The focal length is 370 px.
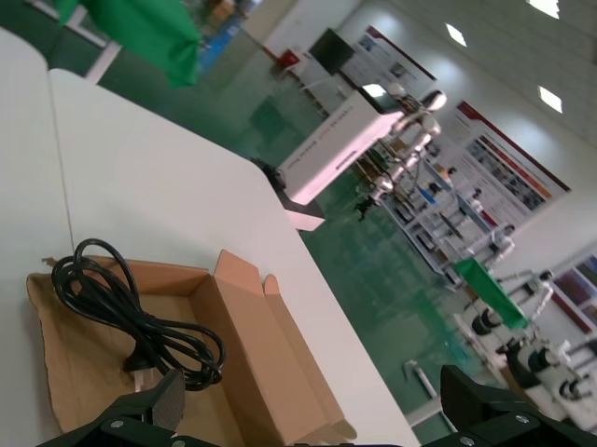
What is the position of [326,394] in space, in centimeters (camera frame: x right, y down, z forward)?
(4.1, 27.0, 57.8)

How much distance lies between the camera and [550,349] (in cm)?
140.8

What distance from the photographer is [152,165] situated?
2.210 ft

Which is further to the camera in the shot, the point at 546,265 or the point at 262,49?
the point at 262,49

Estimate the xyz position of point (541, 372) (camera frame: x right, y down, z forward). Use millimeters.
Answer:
(911, 556, 1364)

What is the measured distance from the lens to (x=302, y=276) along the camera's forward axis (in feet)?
2.675

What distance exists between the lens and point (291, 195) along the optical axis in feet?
7.316

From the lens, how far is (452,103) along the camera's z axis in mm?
5187

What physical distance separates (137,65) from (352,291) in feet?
8.371

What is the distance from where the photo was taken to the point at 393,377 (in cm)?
240.0

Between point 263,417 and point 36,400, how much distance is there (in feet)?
0.733

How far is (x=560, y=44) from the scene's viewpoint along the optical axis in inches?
151.45

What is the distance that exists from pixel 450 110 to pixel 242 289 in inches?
212.70

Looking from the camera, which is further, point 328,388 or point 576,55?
point 576,55

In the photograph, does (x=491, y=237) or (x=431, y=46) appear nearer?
(x=491, y=237)

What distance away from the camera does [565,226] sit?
435.6 centimetres

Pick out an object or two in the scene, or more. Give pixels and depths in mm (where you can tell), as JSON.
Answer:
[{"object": "cord", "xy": [131, 311]}, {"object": "wavy box", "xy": [247, 326], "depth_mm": 503}]

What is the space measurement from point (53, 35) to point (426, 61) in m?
4.827
